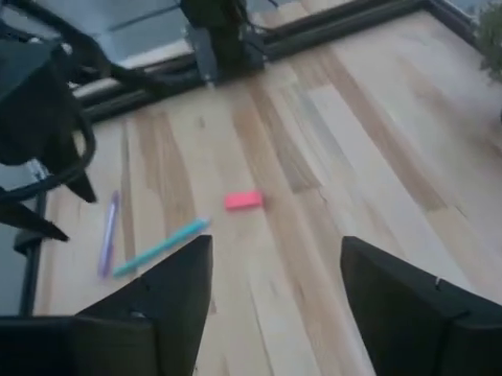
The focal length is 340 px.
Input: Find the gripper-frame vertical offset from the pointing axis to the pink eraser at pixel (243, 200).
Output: down 11.7 cm
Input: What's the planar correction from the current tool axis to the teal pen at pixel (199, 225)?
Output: left 7.3 cm, down 14.5 cm
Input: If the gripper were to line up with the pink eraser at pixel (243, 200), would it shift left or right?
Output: left
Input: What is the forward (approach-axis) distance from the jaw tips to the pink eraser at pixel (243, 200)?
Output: 32.8 cm
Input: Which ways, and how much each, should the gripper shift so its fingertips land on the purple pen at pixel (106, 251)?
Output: left 20.0 cm, down 18.2 cm, forward 30.3 cm
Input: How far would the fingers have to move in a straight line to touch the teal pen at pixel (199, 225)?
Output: 34.9 cm
